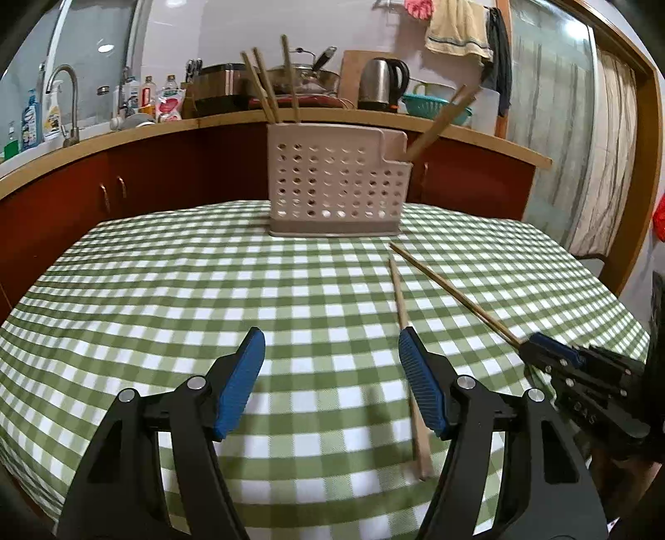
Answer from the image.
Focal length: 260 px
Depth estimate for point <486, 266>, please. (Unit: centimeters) about 30.1 centimeters
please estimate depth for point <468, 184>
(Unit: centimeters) about 60.8 centimeters
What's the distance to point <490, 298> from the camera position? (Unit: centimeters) about 24.2 centimeters
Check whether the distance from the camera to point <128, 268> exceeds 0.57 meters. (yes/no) no
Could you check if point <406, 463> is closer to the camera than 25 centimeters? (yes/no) yes
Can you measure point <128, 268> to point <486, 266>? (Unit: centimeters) about 46.2 centimeters
